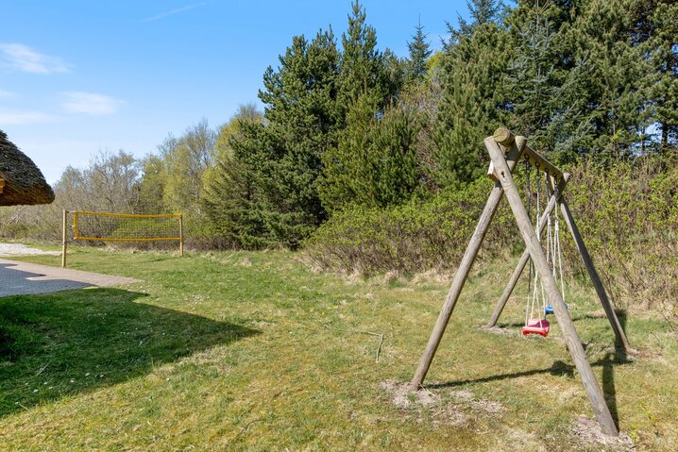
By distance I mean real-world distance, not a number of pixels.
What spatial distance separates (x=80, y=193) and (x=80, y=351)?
23525 mm

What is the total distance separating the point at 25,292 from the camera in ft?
23.4

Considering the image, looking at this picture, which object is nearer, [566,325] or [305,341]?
[566,325]

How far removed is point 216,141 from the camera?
29.5m

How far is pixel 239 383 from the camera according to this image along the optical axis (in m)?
3.38

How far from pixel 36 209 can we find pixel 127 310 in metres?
29.6

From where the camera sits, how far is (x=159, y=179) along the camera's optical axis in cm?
2928

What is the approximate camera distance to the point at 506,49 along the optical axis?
9930mm

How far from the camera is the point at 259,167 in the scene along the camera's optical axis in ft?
49.2

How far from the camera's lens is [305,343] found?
4.54 metres

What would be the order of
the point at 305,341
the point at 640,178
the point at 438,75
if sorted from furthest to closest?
the point at 438,75 > the point at 640,178 > the point at 305,341

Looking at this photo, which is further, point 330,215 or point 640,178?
point 330,215

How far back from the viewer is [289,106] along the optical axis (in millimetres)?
14672

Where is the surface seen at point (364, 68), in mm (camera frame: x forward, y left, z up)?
(12477, -825, 5197)

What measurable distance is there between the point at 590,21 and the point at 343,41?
7125 mm

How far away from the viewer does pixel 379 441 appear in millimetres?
2506

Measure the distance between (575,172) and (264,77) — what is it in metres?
12.4

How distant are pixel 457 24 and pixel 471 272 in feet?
41.7

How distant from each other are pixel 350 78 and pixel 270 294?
8464 mm

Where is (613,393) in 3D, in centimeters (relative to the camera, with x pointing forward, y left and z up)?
(312, -226, -139)

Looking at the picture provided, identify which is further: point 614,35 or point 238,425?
point 614,35

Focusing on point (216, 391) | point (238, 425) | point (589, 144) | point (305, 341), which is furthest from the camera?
point (589, 144)

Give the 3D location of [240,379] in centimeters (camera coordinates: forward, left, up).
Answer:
(346, 90, -140)
